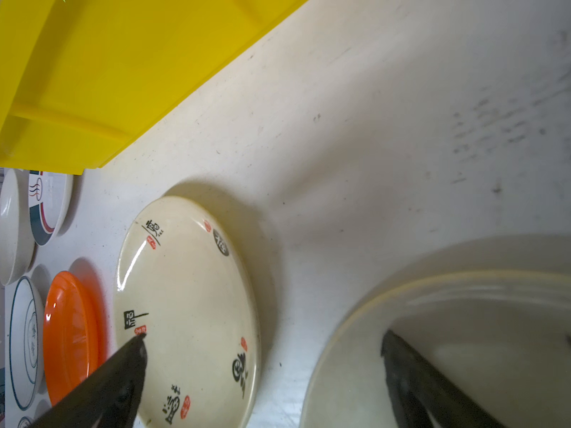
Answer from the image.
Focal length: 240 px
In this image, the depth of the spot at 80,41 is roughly 11.0 cm.
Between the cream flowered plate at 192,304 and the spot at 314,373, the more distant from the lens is the cream flowered plate at 192,304.
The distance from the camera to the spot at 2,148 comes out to 17.3 cm.
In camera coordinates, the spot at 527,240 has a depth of 8.4 cm.
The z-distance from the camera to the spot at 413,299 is 10.0 cm.
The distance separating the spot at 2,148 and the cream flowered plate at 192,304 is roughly 19.4 cm.
